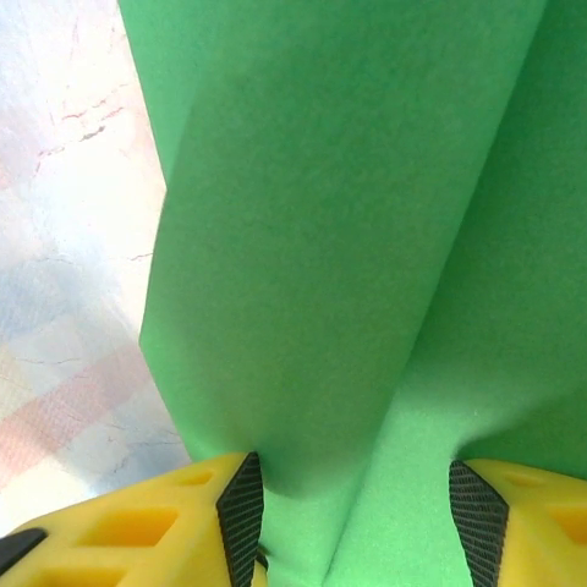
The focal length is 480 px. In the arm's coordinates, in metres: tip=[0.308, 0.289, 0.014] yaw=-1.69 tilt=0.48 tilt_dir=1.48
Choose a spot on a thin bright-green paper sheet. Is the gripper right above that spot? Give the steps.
Thin bright-green paper sheet: pixel (456, 223)
Going straight down, the gripper lands at: (369, 466)
Offset right in the image ≈ 0.014 m
Offset up in the image ≈ 0.052 m
Image right, in the arm's axes = (cos(yaw), sin(yaw)) = (cos(-1.69), sin(-1.69)) = (-0.119, -0.993)
Image up, in the arm's axes = (-sin(yaw), cos(yaw)) = (0.993, -0.119)
Move = offset right × image right + offset up × image up = 0.014 × (-0.119, -0.993) + 0.052 × (0.993, -0.119) = (0.050, -0.020) m
Target = tip + move = (0.308, 0.289) + (0.050, -0.020) = (0.358, 0.269) m
Distance to move = √(0.050² + (-0.020)²) = 0.054 m
Lined up (within 0.02 m)? 0.054 ≥ 0.02, so no
